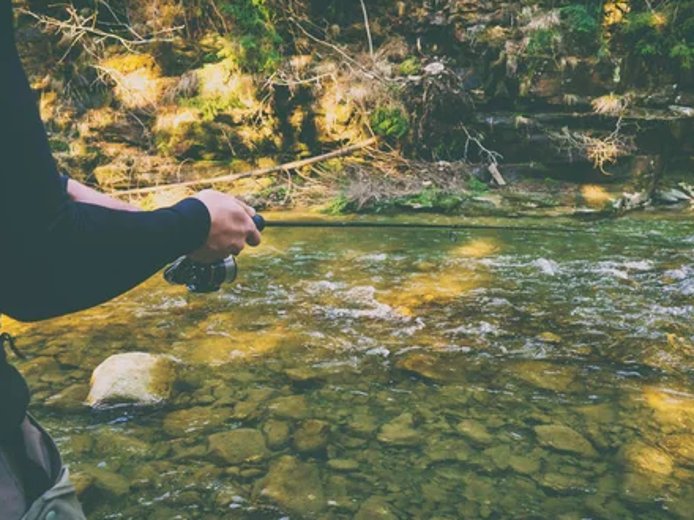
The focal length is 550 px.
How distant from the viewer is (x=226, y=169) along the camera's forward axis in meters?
10.2

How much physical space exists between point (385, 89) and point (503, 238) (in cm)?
406

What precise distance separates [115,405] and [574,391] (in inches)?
114

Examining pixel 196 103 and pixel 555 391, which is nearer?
pixel 555 391

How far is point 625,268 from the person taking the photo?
600 centimetres

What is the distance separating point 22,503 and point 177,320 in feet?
13.3

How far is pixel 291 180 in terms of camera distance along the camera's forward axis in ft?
32.8

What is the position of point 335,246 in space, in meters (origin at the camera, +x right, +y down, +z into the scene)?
(-0.16, -0.18, 7.27)

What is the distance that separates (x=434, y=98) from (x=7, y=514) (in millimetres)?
9887

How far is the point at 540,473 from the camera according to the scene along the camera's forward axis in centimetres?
277

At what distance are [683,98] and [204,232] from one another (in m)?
10.3

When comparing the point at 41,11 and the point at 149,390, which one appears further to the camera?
the point at 41,11

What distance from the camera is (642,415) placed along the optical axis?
10.5ft

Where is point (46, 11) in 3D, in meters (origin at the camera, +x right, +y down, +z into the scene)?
(-5.78, -4.78, 10.57)

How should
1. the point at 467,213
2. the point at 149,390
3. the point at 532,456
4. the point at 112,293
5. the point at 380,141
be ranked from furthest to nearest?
the point at 380,141, the point at 467,213, the point at 149,390, the point at 532,456, the point at 112,293

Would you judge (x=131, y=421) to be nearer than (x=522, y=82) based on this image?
Yes

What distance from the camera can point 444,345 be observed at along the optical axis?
165 inches

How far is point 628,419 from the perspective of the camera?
10.4 feet

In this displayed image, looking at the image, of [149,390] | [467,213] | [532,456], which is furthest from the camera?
[467,213]

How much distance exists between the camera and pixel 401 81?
10015 millimetres

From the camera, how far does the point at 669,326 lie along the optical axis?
14.6 ft

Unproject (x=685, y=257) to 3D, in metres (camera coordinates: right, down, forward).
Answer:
(3.88, -0.03, 6.26)

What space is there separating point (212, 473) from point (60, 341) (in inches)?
93.8
